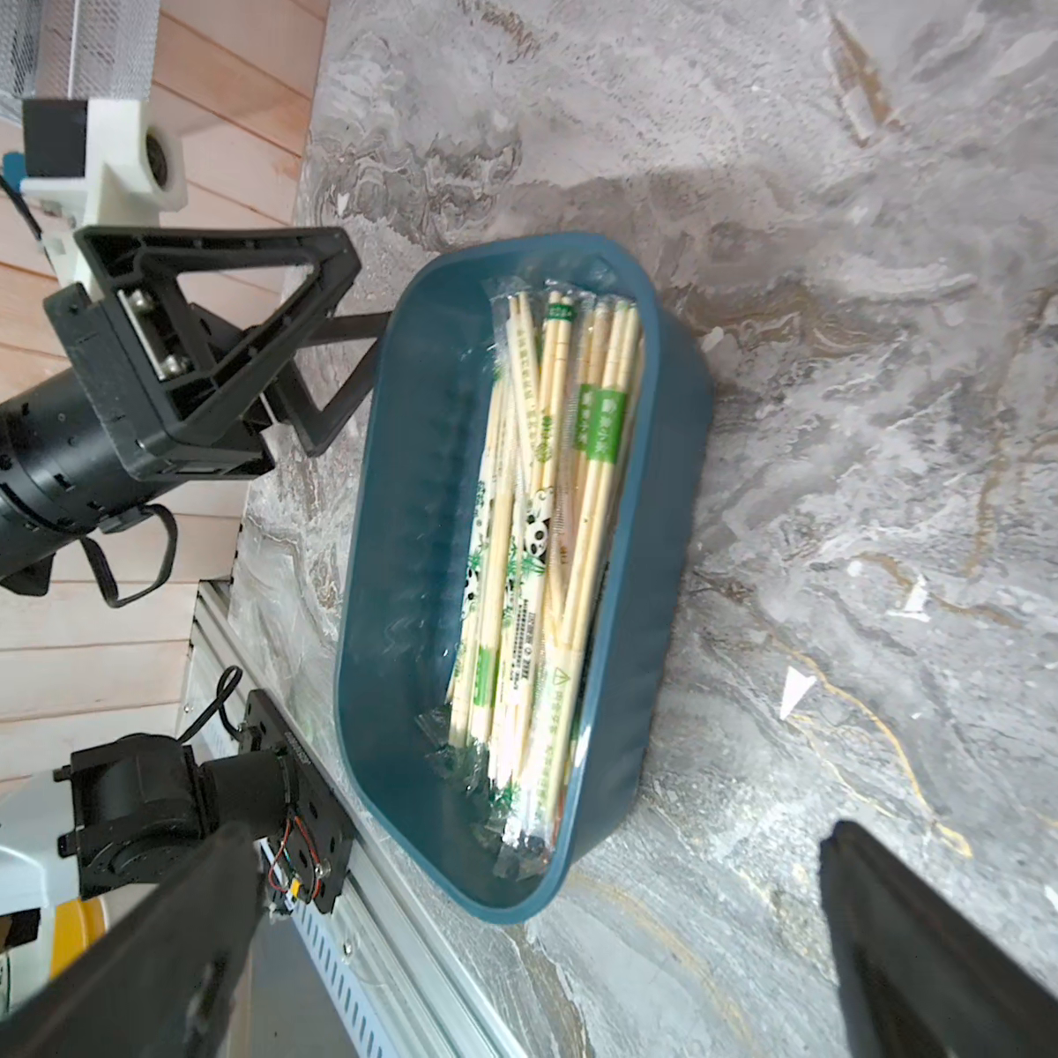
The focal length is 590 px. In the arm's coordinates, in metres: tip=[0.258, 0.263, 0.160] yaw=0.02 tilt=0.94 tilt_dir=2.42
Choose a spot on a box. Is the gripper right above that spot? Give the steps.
Box: at (411, 513)
Spot straight below the gripper: (861, 723)
Offset right in the image ~ -0.207 m
Offset up in the image ~ 0.080 m
Image right, in the arm's axes = (cos(yaw), sin(yaw)) = (cos(0.02), sin(0.02)) = (1.000, 0.020)
Image up, in the arm's axes = (-sin(yaw), cos(yaw)) = (-0.020, 1.000)
Move = offset right * image right + offset up * image up = -0.207 * (1.000, 0.020) + 0.080 * (-0.020, 1.000) = (-0.209, 0.076) m
Target = tip + move = (0.258, 0.263) + (-0.209, 0.076) = (0.049, 0.339) m
Distance to move = sqrt((-0.209)**2 + 0.076**2) = 0.222 m
Lined up (within 0.02 m)? 0.222 >= 0.02, so no
